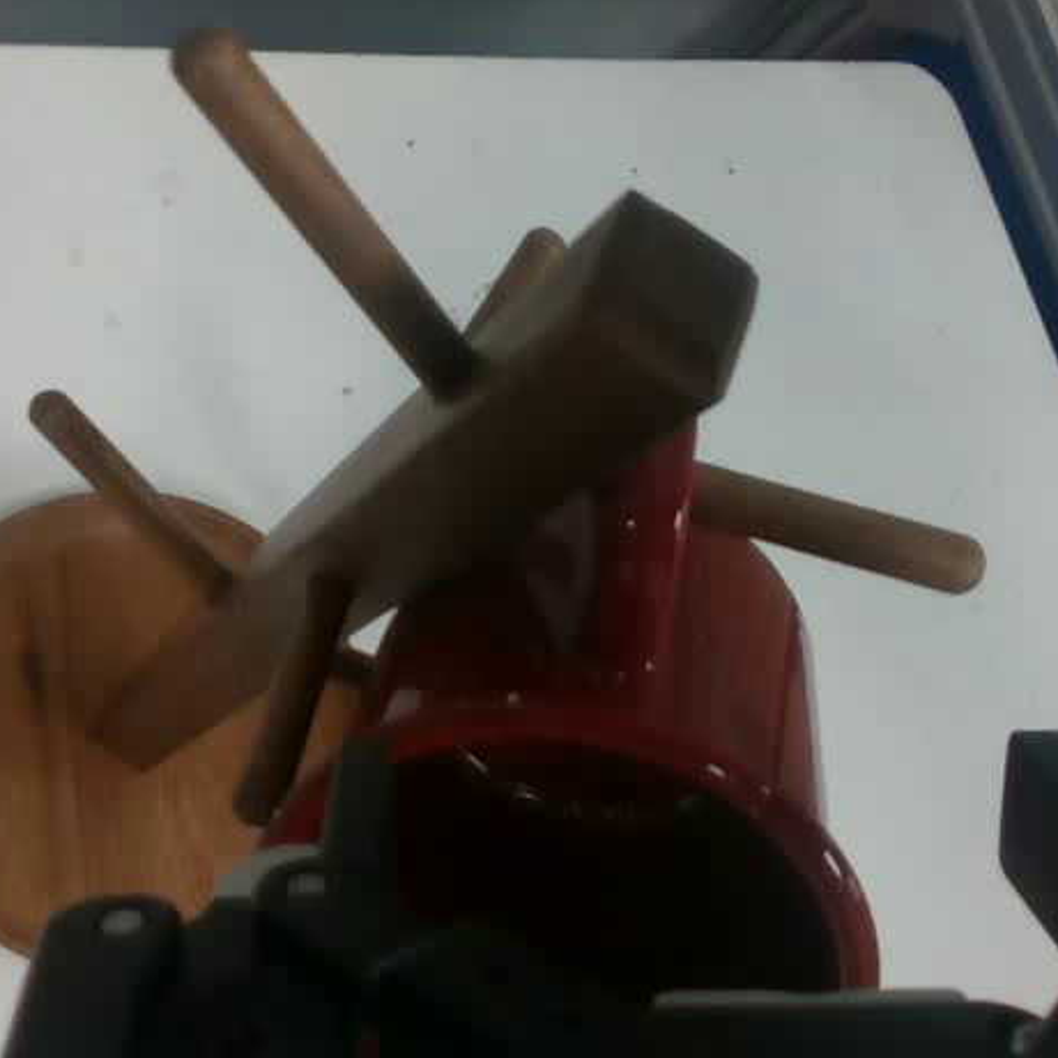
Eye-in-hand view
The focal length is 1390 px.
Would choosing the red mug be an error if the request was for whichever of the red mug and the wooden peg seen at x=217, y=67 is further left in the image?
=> yes
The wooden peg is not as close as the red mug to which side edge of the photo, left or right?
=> right
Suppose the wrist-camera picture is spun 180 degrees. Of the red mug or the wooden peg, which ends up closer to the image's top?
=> the red mug
